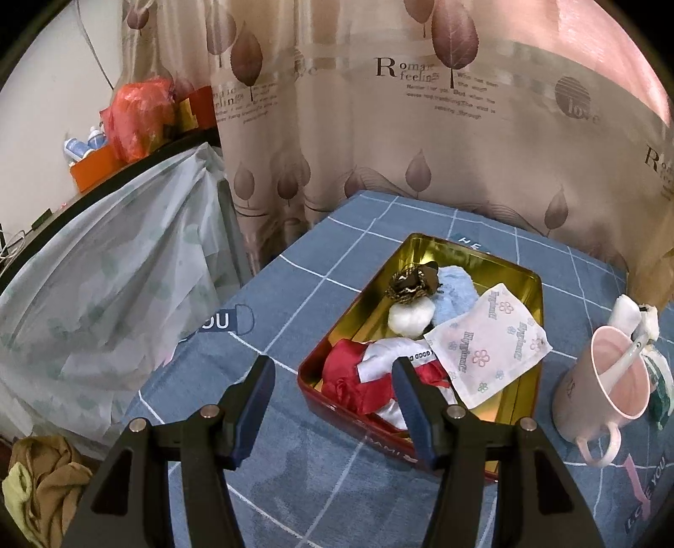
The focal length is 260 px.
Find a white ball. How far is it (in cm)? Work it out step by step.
Location: (411, 317)
Edges: (387, 324), (433, 314)
Size in pixels = √((433 − 387)² + (324 − 314)²) = 47 px
Actual size ≈ 4.6 cm
Distance = focal length × actual size / size in pixels = 260 × 4.6 / 47 = 25.4 cm
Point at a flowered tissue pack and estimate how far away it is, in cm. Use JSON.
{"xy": [491, 342], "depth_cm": 18.1}
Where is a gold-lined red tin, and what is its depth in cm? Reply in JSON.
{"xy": [529, 382], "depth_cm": 16.3}
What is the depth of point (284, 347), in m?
0.256
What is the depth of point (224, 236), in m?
0.653
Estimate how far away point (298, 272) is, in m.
0.333
